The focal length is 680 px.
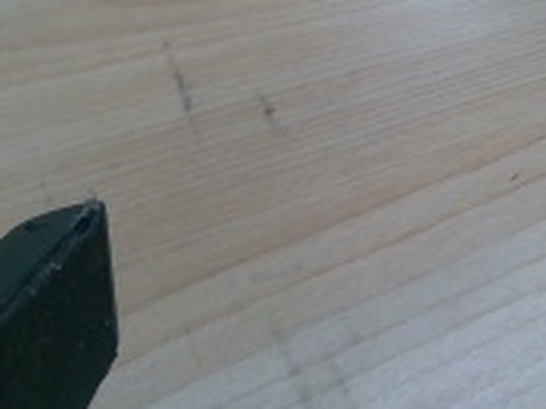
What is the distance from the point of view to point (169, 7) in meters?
0.22

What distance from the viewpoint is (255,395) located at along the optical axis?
0.497ft

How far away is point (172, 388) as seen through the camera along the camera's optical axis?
154mm

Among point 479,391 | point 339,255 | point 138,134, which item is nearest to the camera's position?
point 479,391

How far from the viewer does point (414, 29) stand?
0.21m

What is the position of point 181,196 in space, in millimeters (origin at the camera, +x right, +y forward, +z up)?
(-24, 182, 2)

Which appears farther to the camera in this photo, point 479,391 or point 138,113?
point 138,113

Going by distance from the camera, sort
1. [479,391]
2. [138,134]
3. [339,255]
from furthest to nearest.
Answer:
[138,134] > [339,255] > [479,391]

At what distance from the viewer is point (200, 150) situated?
19.0cm

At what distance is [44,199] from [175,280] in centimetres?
4.5

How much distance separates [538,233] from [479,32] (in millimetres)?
74

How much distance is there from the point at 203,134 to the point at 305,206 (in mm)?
38

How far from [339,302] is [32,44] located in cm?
13.0

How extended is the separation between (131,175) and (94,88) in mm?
36

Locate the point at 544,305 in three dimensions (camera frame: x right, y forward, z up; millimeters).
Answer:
(65, 158, -24)

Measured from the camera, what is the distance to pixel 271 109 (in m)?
0.20

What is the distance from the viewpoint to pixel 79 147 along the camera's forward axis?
7.61 inches

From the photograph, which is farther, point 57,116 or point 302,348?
point 57,116

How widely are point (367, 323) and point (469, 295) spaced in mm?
26

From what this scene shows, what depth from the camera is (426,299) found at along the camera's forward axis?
6.34 inches

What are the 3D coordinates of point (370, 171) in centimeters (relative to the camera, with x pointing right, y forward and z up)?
(2.7, 18.2, 0.9)

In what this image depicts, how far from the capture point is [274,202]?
179 millimetres

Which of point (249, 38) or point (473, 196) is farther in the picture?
point (249, 38)
